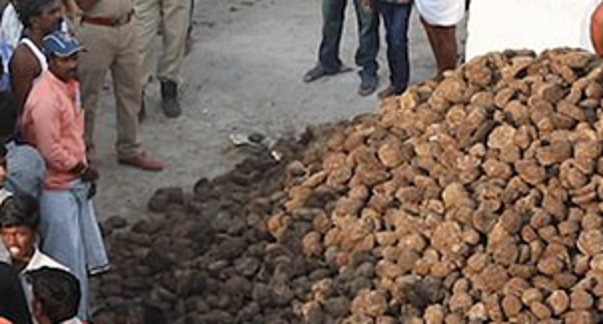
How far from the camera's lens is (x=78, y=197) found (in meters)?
7.19

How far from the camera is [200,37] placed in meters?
11.2

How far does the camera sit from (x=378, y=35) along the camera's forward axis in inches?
396

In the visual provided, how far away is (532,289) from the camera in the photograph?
677 cm

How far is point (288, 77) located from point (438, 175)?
3.13 m

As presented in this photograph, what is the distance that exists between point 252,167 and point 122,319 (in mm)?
1798

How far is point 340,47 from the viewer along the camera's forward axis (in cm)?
1085

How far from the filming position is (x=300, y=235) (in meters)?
7.64

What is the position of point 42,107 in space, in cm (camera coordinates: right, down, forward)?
(-113, -24, 701)

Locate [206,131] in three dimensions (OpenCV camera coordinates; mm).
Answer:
(-573, -187, 9729)

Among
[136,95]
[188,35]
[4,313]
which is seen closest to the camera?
[4,313]

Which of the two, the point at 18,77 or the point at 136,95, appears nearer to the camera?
the point at 18,77

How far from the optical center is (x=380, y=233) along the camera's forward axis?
7357mm

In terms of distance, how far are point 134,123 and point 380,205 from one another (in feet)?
6.88

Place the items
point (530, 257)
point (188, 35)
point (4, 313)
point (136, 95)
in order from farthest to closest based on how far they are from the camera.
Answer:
1. point (188, 35)
2. point (136, 95)
3. point (530, 257)
4. point (4, 313)

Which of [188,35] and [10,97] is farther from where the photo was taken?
[188,35]

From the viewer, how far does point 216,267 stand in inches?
300

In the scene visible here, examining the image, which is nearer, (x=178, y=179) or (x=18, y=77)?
(x=18, y=77)

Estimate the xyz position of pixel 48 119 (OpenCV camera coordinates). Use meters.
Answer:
(-1.10, -0.19, 7.01)

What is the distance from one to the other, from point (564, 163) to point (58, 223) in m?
2.25

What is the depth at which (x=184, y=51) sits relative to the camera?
10.4m

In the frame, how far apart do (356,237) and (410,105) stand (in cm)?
98

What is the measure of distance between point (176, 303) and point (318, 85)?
3156 mm
